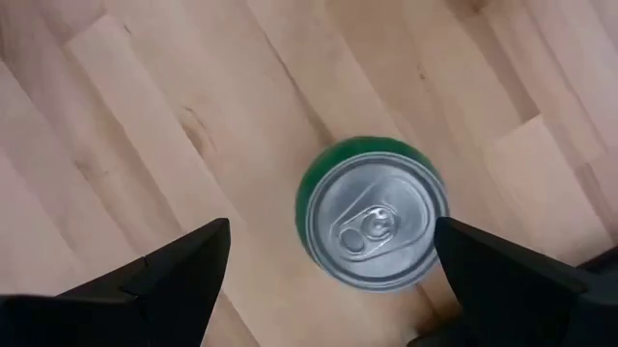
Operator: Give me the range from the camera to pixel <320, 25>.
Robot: 231 millimetres
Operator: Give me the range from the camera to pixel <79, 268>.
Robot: 262 millimetres
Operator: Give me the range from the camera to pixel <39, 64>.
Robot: 245 millimetres
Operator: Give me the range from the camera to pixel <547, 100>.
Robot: 229 millimetres
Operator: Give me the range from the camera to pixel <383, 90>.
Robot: 234 millimetres
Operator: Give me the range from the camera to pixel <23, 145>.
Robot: 253 millimetres
